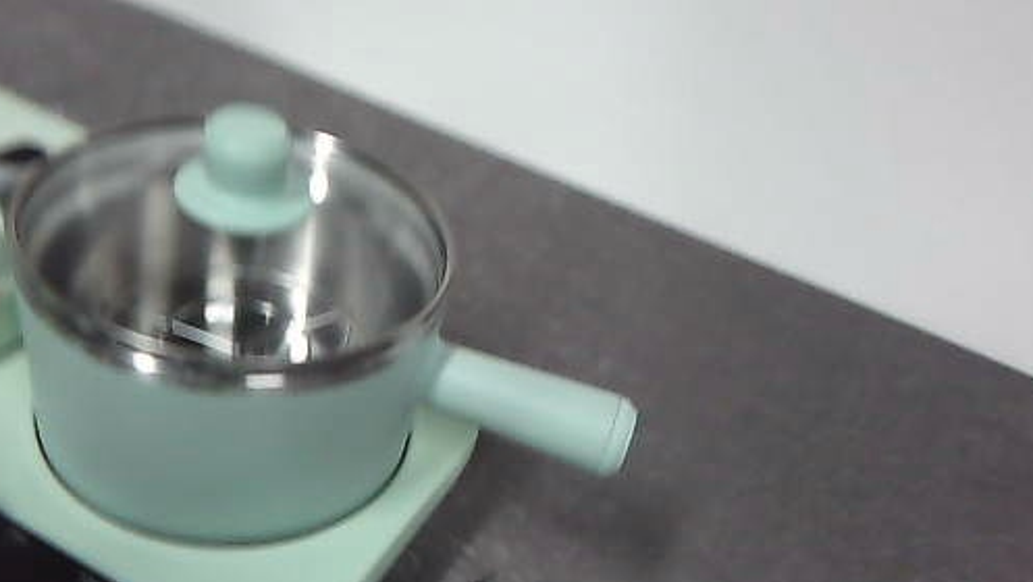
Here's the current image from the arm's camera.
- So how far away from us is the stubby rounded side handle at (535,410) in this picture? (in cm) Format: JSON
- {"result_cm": 35.2}
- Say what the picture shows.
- A mint-green pot with a clear lid and a stubby side handle sits on a pale green base on a dark grey surface.
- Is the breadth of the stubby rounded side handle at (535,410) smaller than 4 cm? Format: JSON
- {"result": true}
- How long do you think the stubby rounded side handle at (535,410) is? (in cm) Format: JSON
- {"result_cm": 7.6}
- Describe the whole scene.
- A mint-green pot with a shiny metal interior stands at the left on a pale green base, covered by a see-through lid with a matching knob. Its rounded handle points to the right over a dark brownish-grey surface. Beyond the diagonal edge of that surface is a plain, pale grey-white area, and the image is slightly blurry.
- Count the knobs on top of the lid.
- There is one knob on top of the lid.
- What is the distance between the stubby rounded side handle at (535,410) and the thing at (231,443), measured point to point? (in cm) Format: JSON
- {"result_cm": 11.2}
